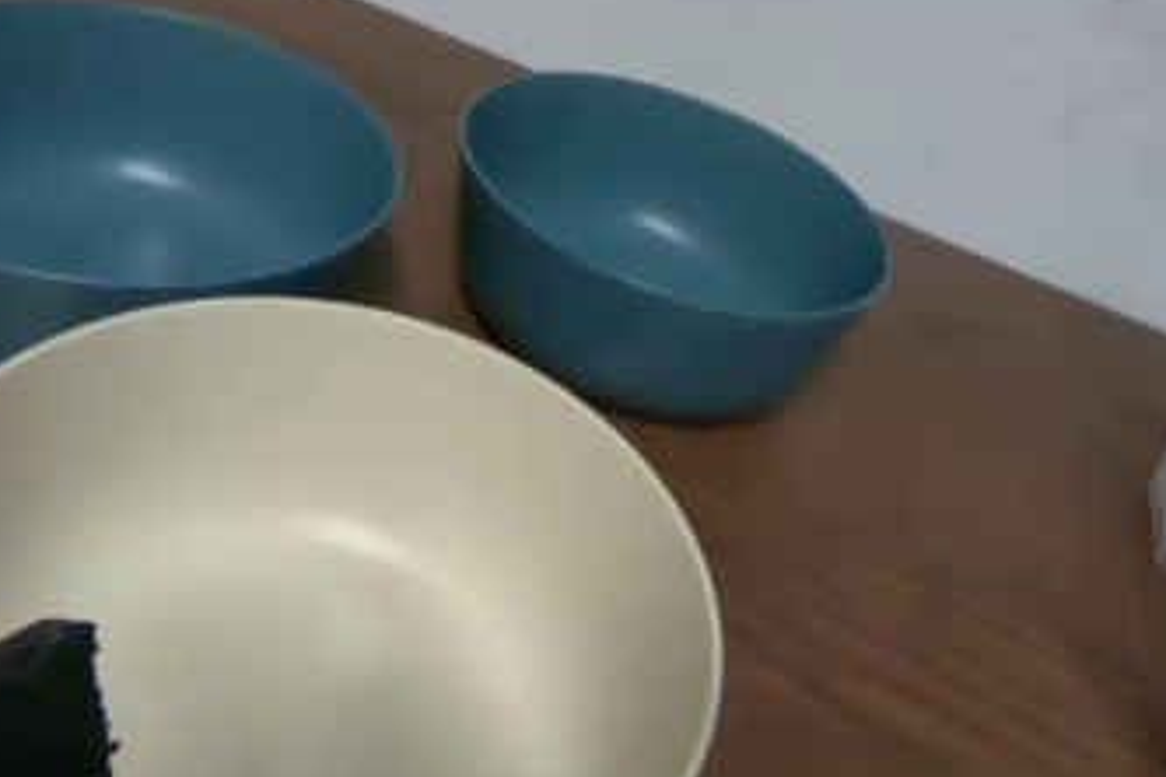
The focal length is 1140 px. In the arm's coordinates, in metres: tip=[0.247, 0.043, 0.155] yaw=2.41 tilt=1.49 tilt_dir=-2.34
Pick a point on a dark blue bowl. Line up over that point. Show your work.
Dark blue bowl: at (82, 162)
Where the gripper would land: below the picture
Offset right in the picture ≈ -0.149 m
Offset up in the picture ≈ 0.300 m
Picture right, in the arm's axes = (cos(yaw), sin(yaw)) = (cos(2.41), sin(2.41)) = (-0.744, 0.668)
Picture up, in the arm's axes = (-sin(yaw), cos(yaw)) = (-0.668, -0.744)
Move = offset right * picture right + offset up * picture up = -0.149 * (-0.744, 0.668) + 0.300 * (-0.668, -0.744) = (-0.090, -0.323) m
Target = tip + move = (0.247, 0.043) + (-0.090, -0.323) = (0.157, -0.280) m
Length of the move = sqrt((-0.090)^2 + (-0.323)^2) = 0.335 m
Lined up already (within 0.02 m)? 0.335 >= 0.02, so no
